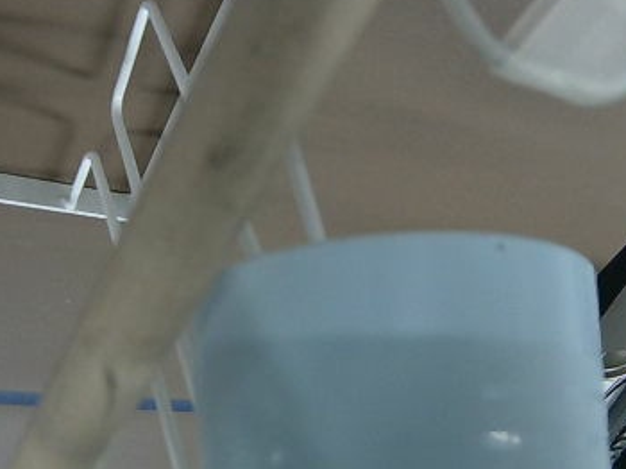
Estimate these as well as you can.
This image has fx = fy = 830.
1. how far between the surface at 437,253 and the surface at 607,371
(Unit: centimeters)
60.5 centimeters.
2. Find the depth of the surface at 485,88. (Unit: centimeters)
33.5 centimeters.
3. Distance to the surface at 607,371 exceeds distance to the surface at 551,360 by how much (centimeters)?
55.1 centimeters.
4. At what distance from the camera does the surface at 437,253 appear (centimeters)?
11.1 centimeters.
